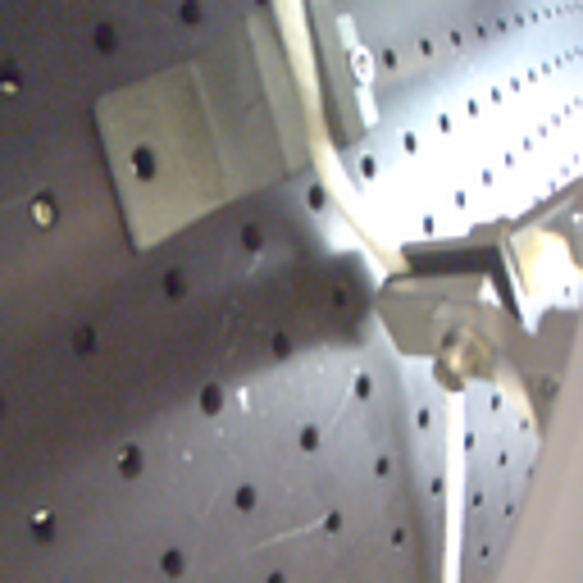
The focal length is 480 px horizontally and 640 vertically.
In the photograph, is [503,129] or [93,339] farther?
[503,129]

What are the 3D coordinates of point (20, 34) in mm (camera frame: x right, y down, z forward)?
(-63, -45, 92)

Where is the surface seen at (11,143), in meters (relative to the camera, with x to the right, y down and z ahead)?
(-0.064, -0.026, 0.093)

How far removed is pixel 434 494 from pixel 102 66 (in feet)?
0.542

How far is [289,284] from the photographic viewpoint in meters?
0.138

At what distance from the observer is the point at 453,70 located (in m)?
0.189

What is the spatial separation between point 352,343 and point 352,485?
0.036 m

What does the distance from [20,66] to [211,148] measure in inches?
1.98

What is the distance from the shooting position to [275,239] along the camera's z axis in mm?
136

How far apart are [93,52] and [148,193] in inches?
1.18

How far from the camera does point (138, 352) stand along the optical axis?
0.112 meters

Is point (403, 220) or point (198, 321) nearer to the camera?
point (198, 321)

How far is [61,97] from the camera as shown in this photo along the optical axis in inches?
3.90

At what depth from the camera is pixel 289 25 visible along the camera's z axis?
0.100 meters

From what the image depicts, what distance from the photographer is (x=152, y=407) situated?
0.114m

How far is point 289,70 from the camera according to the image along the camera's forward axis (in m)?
0.104

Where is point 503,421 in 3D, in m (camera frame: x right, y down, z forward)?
(0.100, 0.046, 0.215)

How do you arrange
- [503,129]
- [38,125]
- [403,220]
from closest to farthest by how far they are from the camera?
[38,125]
[403,220]
[503,129]

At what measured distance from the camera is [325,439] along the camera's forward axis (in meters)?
0.147

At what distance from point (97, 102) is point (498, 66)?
0.191 meters

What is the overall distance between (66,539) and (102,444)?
2.0cm

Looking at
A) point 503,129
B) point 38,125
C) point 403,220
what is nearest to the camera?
point 38,125

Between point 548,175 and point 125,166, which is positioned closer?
point 125,166
